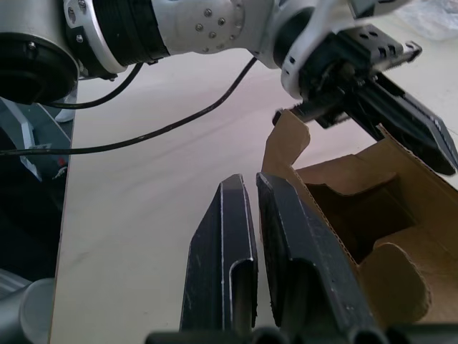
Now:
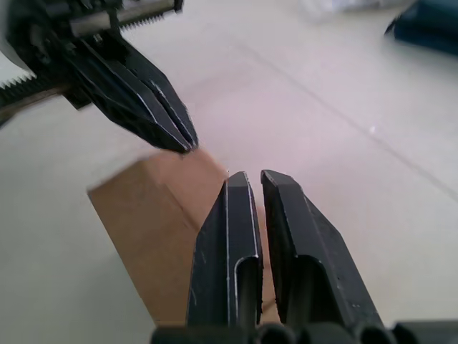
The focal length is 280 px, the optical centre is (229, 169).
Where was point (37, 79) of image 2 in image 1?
moved
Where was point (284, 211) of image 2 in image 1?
on the gripper
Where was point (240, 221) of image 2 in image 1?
on the gripper
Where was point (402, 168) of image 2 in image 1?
out of view
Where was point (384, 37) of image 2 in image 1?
out of view
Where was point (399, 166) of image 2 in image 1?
out of view
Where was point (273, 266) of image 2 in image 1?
on the gripper
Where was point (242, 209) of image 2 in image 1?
on the gripper
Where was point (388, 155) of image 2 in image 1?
out of view
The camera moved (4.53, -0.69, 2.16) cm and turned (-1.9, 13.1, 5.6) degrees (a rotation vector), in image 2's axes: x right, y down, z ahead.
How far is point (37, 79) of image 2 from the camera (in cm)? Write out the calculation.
In image 1: it moved, so can't triangulate
Depth by eye ≈ 13.2 cm
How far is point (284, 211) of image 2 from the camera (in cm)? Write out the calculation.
In image 1: it moves with the camera, so can't triangulate
Depth by eye ≈ 7.0 cm
